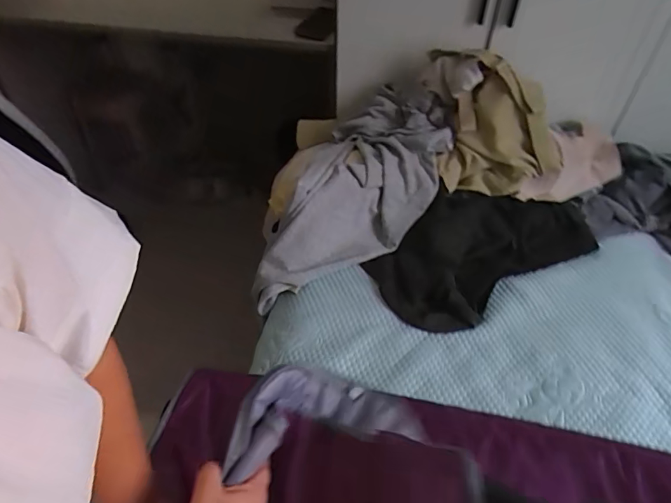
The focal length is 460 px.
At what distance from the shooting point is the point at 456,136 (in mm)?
1024

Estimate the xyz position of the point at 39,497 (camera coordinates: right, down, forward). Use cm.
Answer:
(-16.9, 14.0, 26.4)

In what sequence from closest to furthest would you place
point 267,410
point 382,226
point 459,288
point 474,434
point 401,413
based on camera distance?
point 267,410 < point 401,413 < point 474,434 < point 459,288 < point 382,226

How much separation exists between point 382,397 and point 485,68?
73.8cm

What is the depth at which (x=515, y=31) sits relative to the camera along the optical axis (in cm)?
100.1

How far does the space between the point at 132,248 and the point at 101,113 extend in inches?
52.62

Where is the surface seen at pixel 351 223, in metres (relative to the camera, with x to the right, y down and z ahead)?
(0.033, -0.061, 0.996)

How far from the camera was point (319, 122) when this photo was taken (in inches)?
49.03

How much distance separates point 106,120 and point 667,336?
164.9 centimetres

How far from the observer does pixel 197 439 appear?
0.648 m

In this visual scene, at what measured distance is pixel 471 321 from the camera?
85.8 centimetres

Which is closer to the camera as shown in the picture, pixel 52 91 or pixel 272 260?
pixel 272 260

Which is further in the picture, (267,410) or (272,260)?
(272,260)

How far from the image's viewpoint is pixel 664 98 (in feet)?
3.587

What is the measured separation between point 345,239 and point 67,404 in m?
0.730

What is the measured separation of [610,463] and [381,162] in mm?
680

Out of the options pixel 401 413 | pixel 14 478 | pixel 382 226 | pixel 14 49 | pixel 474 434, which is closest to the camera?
pixel 14 478

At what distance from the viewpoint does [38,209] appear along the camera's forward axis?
314 millimetres

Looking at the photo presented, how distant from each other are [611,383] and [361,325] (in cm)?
44.3

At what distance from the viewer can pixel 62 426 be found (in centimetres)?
29.3

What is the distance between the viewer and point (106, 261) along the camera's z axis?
0.381m

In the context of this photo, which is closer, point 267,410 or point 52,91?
point 267,410

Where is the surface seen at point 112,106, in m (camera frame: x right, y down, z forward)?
(-0.730, -0.475, 1.518)
